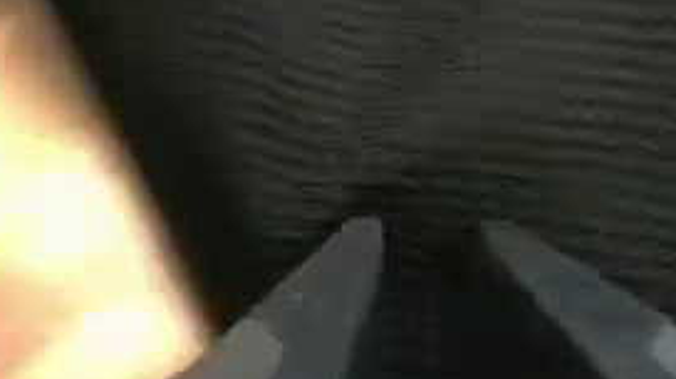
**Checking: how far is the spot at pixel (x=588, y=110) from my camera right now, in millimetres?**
Approximately 106 mm.

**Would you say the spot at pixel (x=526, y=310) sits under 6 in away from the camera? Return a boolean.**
True

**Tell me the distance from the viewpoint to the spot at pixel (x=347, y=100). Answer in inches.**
Approximately 4.3 in.

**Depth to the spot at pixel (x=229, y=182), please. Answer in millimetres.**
Approximately 111 mm.

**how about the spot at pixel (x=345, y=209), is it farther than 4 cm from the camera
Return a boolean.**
True

